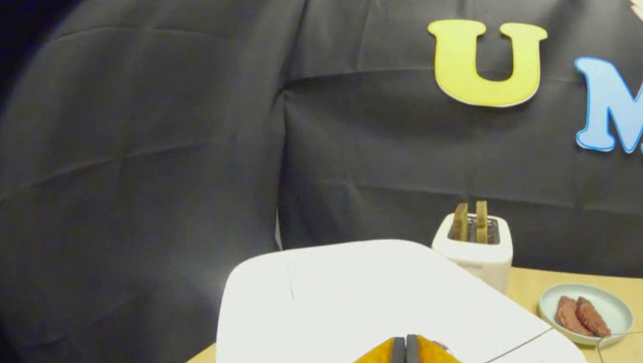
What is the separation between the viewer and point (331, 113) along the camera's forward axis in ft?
3.047

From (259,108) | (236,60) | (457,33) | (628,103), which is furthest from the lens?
(259,108)

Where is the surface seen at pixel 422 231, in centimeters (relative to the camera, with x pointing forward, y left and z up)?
(76.0, -28.6, -16.1)

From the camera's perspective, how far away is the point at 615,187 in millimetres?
417

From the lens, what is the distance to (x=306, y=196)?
39.88 inches

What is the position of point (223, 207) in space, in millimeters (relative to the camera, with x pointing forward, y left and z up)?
(892, 326, -85)

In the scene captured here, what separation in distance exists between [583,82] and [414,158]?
1.809 ft

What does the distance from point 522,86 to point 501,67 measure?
0.091 metres

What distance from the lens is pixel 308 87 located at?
0.990 metres

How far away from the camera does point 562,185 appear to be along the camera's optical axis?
518 mm

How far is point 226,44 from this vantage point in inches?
32.17

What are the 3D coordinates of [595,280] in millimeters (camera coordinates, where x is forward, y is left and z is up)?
(416, -678, -273)

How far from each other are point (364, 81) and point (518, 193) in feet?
1.970

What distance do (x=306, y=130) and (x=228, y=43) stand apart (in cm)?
46.2

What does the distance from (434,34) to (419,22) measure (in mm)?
81

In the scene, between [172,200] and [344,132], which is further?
[344,132]

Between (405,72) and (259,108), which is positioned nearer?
(405,72)

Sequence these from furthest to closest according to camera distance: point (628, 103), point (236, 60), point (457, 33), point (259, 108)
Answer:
point (259, 108), point (236, 60), point (457, 33), point (628, 103)

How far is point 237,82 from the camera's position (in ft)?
2.922

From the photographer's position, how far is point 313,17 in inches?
39.07

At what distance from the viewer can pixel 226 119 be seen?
877 millimetres

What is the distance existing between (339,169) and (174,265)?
62.5 cm

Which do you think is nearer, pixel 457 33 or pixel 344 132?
pixel 457 33
